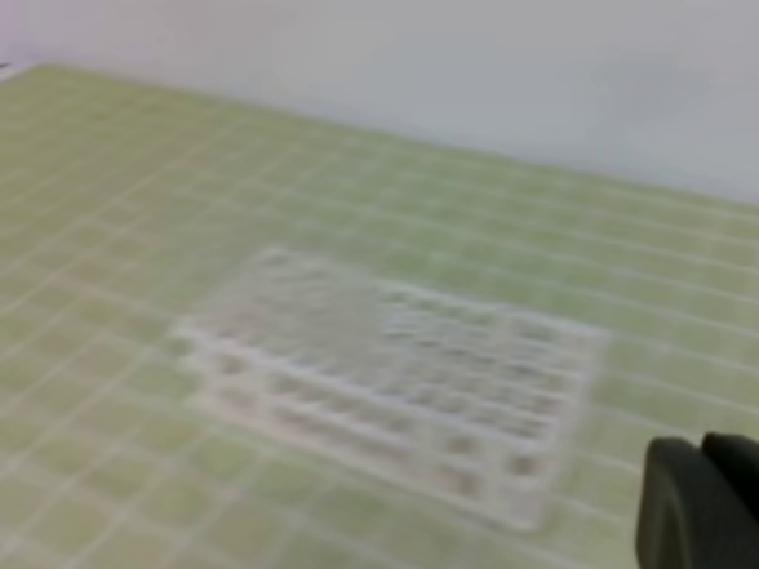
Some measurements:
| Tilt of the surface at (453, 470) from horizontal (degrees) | 89 |
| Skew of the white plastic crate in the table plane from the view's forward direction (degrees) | 59 |
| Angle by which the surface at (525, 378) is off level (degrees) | 3 |
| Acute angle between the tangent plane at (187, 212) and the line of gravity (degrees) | 90 |
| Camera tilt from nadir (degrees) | 55 |
